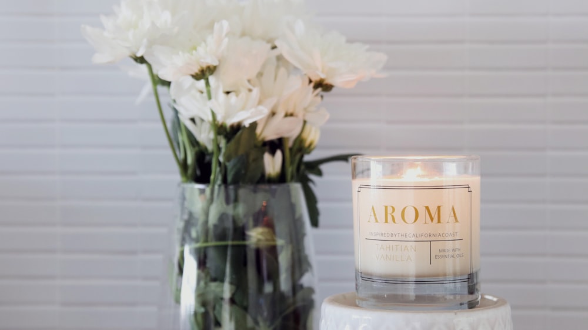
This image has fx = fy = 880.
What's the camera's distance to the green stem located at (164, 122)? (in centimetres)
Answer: ~61.0 centimetres
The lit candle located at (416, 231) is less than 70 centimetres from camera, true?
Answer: yep
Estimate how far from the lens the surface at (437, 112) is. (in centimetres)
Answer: ~72.7 centimetres
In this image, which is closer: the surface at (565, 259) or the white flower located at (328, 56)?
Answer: the white flower located at (328, 56)
